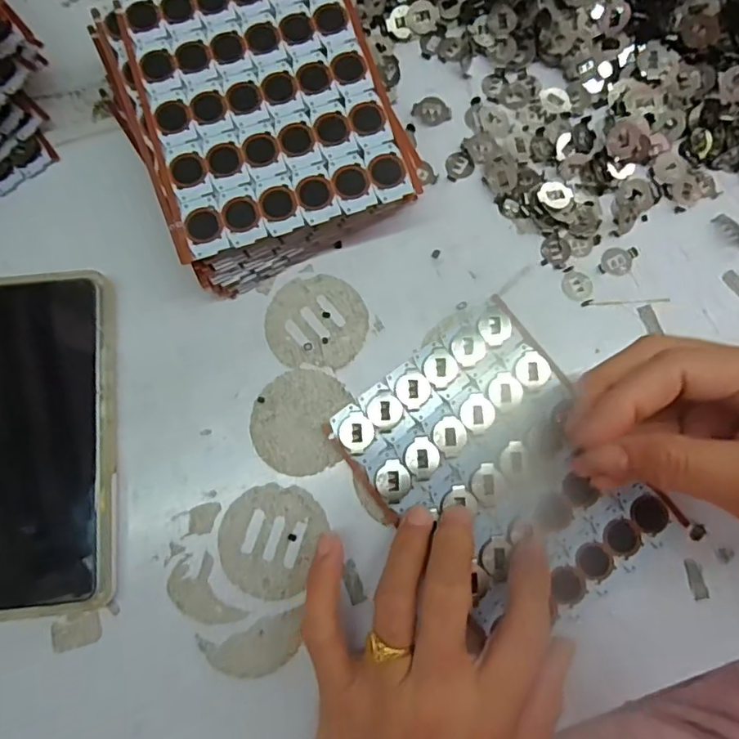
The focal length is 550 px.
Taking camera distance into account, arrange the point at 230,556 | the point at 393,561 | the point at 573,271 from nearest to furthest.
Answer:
1. the point at 393,561
2. the point at 230,556
3. the point at 573,271

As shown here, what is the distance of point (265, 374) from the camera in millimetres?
289

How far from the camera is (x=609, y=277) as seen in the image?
30.0 cm

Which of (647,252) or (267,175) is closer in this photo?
(267,175)

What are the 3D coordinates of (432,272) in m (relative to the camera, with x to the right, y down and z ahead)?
(0.035, -0.053, 0.301)

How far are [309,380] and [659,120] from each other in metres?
0.246

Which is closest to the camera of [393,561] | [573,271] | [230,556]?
[393,561]

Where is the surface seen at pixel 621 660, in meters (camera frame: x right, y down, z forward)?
(0.119, 0.137, 0.258)

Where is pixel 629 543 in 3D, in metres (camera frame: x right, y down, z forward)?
(0.128, 0.086, 0.270)

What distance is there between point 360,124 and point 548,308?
0.447 feet

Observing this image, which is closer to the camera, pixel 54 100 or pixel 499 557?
pixel 499 557

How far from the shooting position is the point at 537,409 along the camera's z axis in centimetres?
27.9

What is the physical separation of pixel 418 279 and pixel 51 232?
206 mm

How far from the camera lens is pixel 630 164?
1.017 ft

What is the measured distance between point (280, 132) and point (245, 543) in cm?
20.3

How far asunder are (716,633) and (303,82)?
0.337 meters

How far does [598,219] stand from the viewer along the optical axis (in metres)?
0.306

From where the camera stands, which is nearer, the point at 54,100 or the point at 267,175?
the point at 267,175

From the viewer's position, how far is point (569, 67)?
31.9 centimetres

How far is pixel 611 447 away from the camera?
0.222 metres

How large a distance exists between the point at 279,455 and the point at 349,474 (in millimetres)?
37

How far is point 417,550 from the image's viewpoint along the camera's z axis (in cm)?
24.6

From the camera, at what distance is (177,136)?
0.269 m
